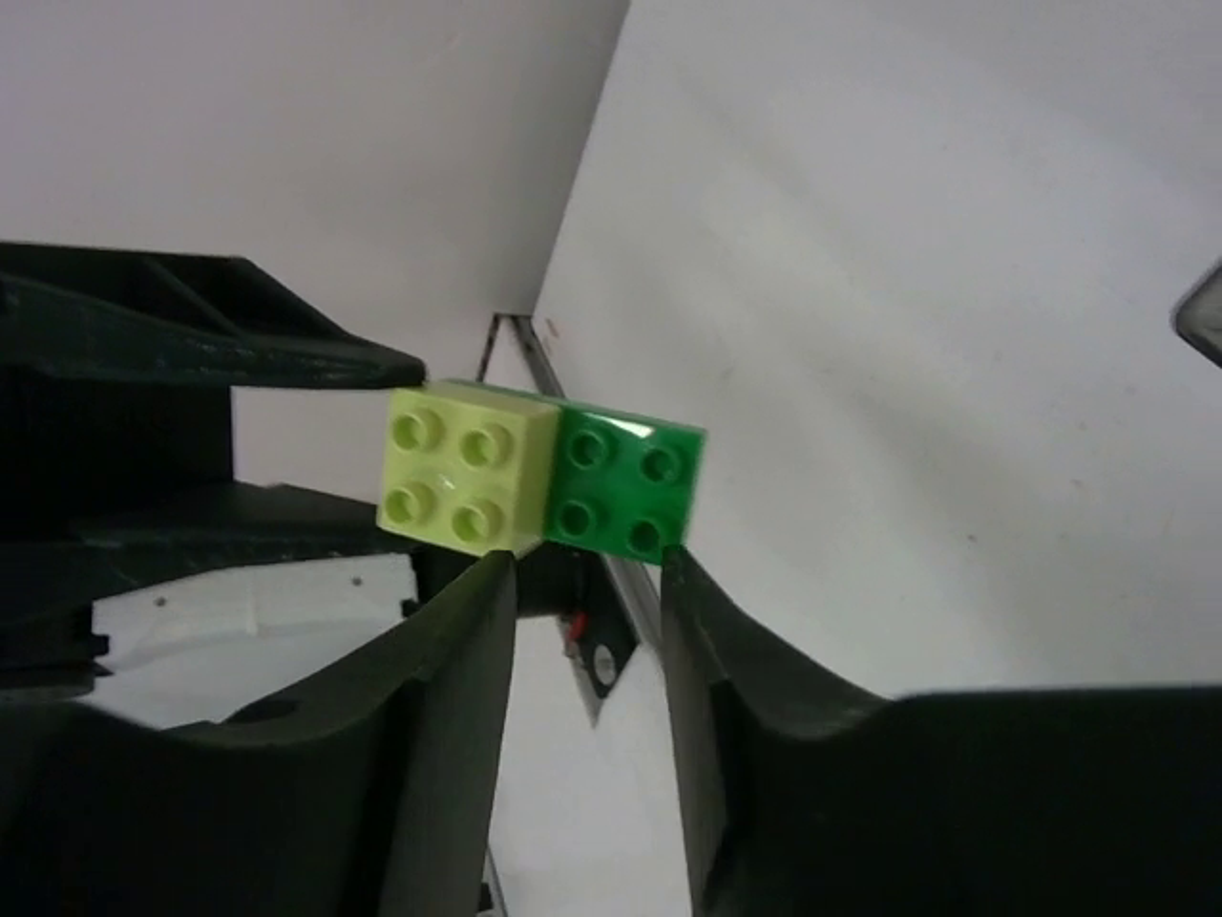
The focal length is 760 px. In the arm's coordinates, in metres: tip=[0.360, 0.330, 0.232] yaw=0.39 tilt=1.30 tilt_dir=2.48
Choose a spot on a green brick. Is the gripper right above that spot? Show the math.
Green brick: at (627, 478)
Going straight down, the gripper lands at: (1143, 550)
Error right in the image ~ -0.006 m
Error up in the image ~ 0.018 m
Image right, in the arm's axes = (cos(yaw), sin(yaw)) = (cos(0.39), sin(0.39)) = (0.925, 0.380)
Image up, in the arm's axes = (-sin(yaw), cos(yaw)) = (-0.380, 0.925)
Move = error right * image right + error up * image up = -0.006 * (0.925, 0.380) + 0.018 * (-0.380, 0.925) = (-0.012, 0.014) m
Target = tip + move = (0.360, 0.330) + (-0.012, 0.014) = (0.348, 0.344) m
Distance to move = sqrt((-0.012)**2 + 0.014**2) = 0.018 m
Lined up (within 0.02 m)? 0.018 < 0.02, so yes
